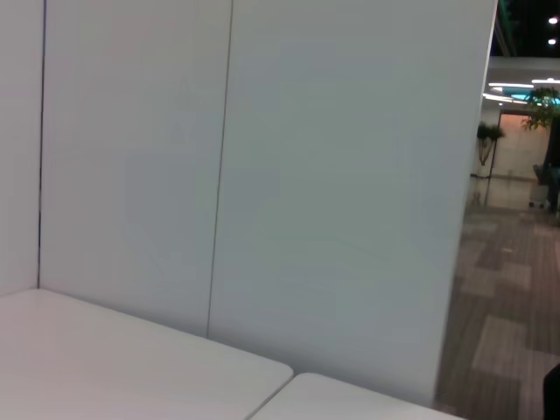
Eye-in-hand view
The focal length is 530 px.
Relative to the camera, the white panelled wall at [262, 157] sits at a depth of 85.2cm.
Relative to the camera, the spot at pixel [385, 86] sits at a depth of 75.8cm.
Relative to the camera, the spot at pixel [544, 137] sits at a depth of 509.5cm.
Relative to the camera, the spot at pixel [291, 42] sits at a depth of 80.6cm.
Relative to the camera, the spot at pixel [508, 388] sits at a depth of 237.5cm.
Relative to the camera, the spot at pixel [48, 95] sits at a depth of 101.0cm.
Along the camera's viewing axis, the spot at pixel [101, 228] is 100.6cm out.
